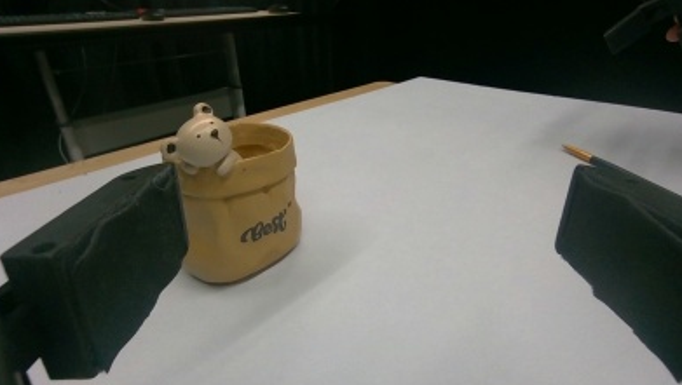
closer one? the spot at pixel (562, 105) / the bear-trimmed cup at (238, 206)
It looks like the bear-trimmed cup at (238, 206) is nearer.
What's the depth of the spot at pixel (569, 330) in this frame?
Close to 19.3cm.
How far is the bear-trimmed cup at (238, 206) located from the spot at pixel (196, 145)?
It comes to 4.3cm.
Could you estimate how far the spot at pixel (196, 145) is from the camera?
That's 18.4cm.
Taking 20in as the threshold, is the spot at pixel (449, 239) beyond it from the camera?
No.
